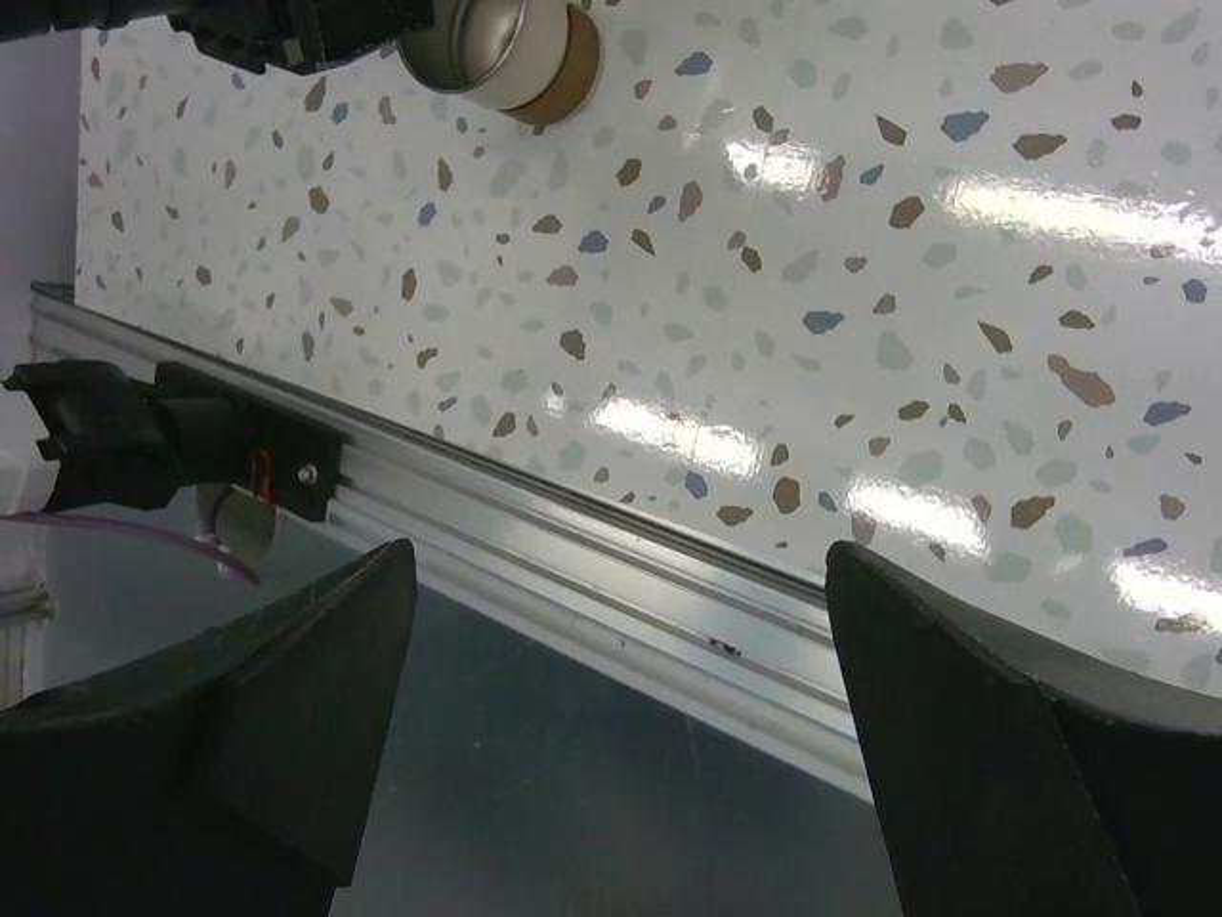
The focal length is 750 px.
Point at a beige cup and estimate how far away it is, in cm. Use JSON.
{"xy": [520, 58], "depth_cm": 34.2}
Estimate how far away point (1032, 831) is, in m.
0.074
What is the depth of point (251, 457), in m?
0.547
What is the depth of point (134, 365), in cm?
61.8
